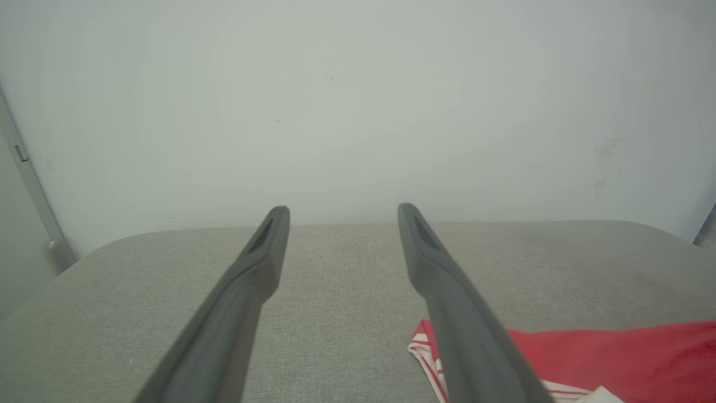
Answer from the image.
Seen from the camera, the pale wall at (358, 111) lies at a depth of sixty centimetres.
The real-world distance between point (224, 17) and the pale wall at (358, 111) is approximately thirty-one centimetres.
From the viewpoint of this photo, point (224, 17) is fifty centimetres away.
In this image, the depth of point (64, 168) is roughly fifty-eight centimetres.
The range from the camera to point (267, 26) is fifty-two centimetres.
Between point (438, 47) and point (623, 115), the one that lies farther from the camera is point (623, 115).
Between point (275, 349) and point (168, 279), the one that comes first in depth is point (275, 349).
